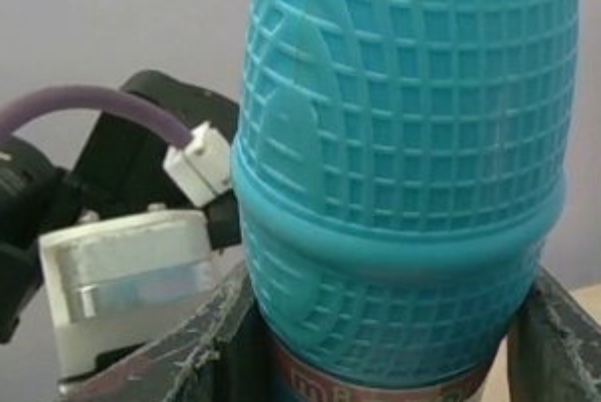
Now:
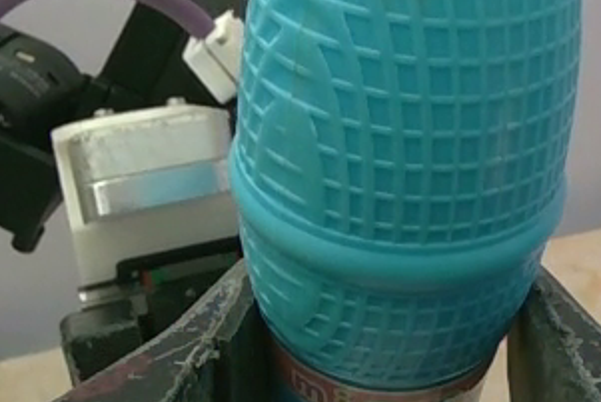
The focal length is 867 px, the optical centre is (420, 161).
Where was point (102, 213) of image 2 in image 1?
[88, 314]
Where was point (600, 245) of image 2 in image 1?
hidden
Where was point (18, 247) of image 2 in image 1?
out of view
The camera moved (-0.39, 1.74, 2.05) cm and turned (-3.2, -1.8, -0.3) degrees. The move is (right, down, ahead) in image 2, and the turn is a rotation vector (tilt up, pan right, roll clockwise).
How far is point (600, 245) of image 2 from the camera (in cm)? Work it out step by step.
Same point in image 1: hidden, so can't triangulate
Depth by eye ≈ 87.2 cm
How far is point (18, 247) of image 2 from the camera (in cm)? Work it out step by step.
Same point in image 1: out of view, so can't triangulate
Depth by eye ≈ 32.8 cm
